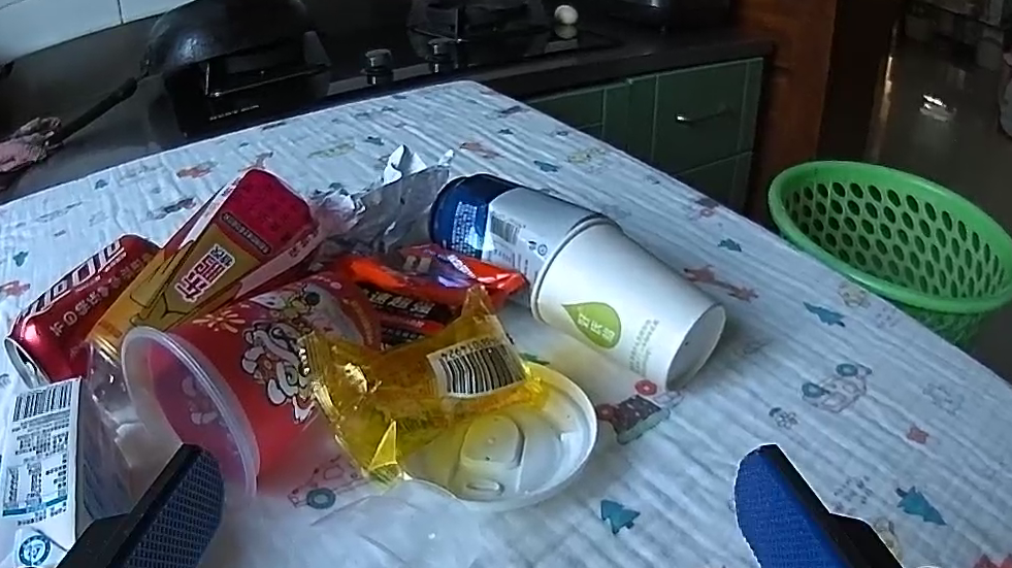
**Question:** Planning a pinch grasp on the white paper cup at (x=620, y=306): how wide is it? (in centimeters) Leave out the unit.
**Answer:** 5.4

**Question:** checking depth order, the white paper cup at (x=620, y=306) or the red plastic cup at (x=228, y=380) nearer the camera?
**Answer:** red plastic cup

**Question:** Figure out whether the red can or the small carton is nearer the camera.
**Answer:** small carton

**Question:** Is the yellow wrapper nearer to the camera than the wok, or the other way round?
**Answer:** yellow wrapper

**Question:** what depth is the red box at
(in centimeters) Leave out the unit.
**Answer:** 32.2

